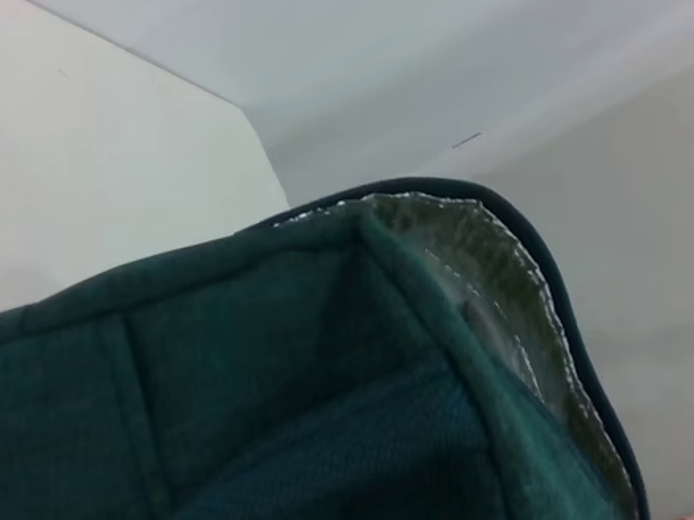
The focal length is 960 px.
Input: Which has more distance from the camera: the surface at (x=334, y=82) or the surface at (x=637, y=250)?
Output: surface at (x=637, y=250)
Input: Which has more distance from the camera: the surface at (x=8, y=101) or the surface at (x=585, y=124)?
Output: surface at (x=585, y=124)
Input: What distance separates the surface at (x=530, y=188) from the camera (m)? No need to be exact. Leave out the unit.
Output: 1.5
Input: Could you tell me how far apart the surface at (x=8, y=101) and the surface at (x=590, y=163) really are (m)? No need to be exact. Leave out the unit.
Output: 1.1
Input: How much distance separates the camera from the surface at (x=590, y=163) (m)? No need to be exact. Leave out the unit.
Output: 1.4
